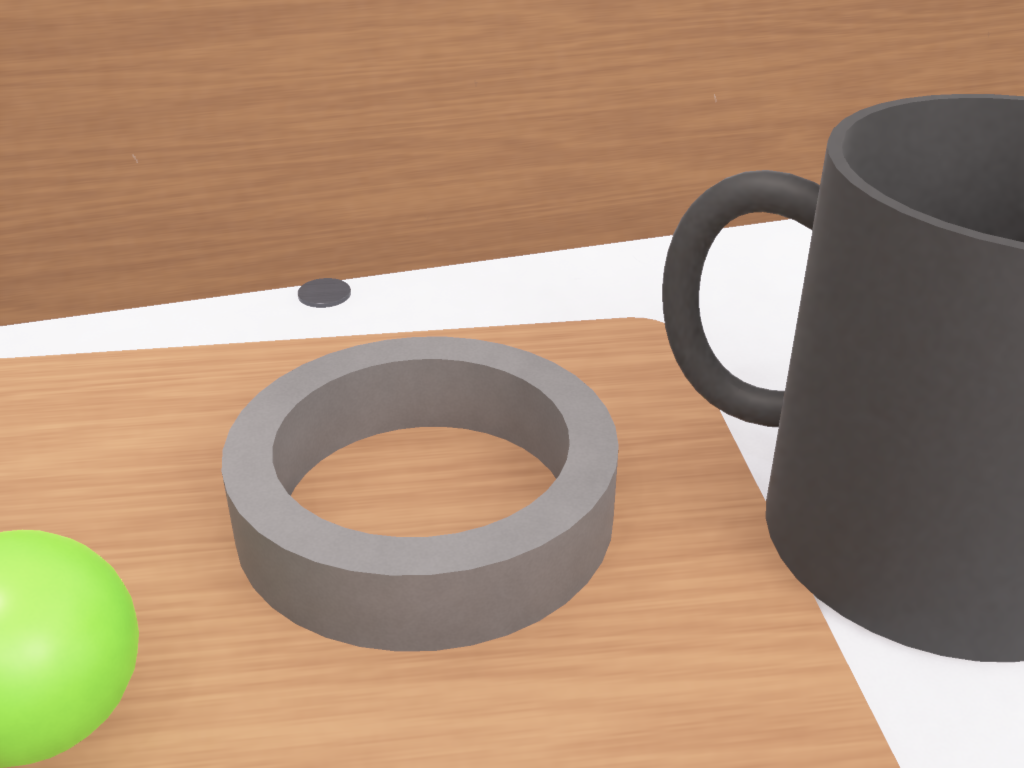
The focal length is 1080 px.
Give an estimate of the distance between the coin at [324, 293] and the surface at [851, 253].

Best guess: 21.8 centimetres.

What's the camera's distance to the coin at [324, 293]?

Somewhere near 39.2 centimetres.

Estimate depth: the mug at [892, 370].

Close to 22.2 centimetres.

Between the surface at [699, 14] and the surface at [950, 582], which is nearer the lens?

The surface at [950, 582].

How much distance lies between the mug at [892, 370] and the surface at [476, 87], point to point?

About 52.4 centimetres, straight-line.

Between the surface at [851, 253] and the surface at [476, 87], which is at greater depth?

The surface at [476, 87], I'd say.

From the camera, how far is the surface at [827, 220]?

I'd say 23.2 centimetres.

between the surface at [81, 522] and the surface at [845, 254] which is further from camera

I'd go with the surface at [81, 522].

